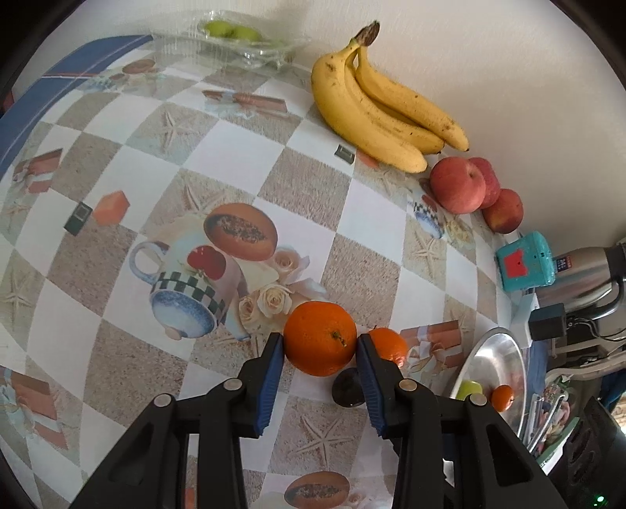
What's the actual width across the tangerine at 320,331? (in m) Digits only.
Answer:
0.036
Compute the depth of the tangerine at 320,331 in camera coordinates. (in m) Digits only.
Answer:
0.112
